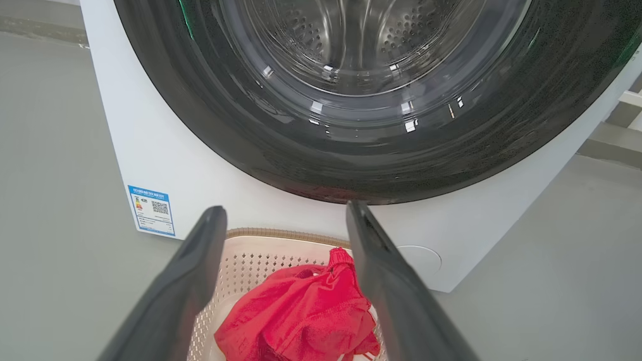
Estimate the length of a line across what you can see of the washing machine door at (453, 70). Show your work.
Real size ≈ 43.5 cm
Endpoints: (144, 70), (622, 70)
Apparent size = 622 - 144 = 478 px
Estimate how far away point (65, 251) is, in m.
0.498
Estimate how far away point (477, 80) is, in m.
0.302
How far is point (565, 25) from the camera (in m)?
0.245
